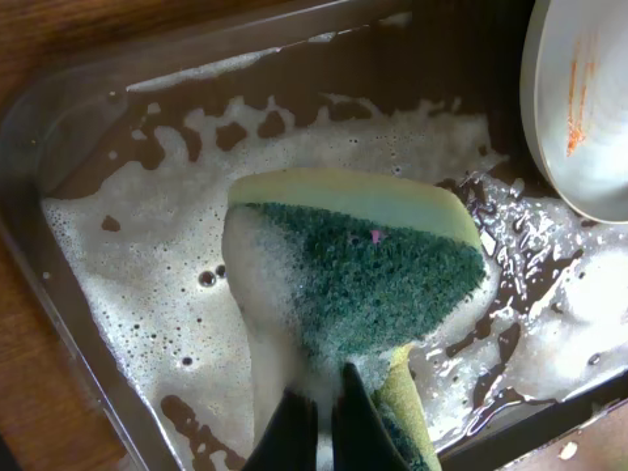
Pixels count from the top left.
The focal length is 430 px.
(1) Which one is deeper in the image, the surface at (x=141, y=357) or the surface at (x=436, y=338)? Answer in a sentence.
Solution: Out of the surface at (x=436, y=338) and the surface at (x=141, y=357), the one further from the camera is the surface at (x=436, y=338).
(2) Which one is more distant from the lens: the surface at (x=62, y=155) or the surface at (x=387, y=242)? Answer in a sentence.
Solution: Of the surface at (x=62, y=155) and the surface at (x=387, y=242), the camera is farther from the surface at (x=62, y=155).
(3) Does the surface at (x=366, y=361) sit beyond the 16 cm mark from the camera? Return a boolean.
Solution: false
